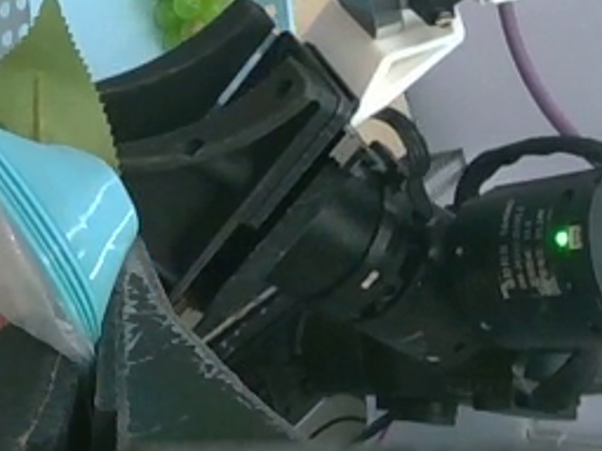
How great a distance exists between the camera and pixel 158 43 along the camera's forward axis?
1.959 ft

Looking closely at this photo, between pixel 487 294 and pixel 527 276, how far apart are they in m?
0.020

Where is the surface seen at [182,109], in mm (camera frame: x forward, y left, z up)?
(323, 42, 41)

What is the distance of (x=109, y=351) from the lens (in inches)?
3.77

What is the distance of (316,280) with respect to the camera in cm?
32.2

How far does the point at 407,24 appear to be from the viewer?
0.972 feet

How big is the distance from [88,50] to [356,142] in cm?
31.0

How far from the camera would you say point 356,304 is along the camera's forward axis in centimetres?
33.7

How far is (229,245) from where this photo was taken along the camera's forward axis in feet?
0.971

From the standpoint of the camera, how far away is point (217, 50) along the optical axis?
318mm

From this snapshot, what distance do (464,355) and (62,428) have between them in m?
0.300

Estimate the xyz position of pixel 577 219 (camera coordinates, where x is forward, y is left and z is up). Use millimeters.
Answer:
(296, -83, 3)

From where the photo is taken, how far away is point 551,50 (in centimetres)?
81.0

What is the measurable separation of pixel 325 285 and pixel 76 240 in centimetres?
22.4

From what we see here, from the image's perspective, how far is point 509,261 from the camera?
1.022 ft

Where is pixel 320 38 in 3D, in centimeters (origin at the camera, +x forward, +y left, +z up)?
(32.4, -0.7, 6.6)

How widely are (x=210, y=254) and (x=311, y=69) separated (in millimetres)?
69

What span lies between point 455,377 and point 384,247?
92 mm
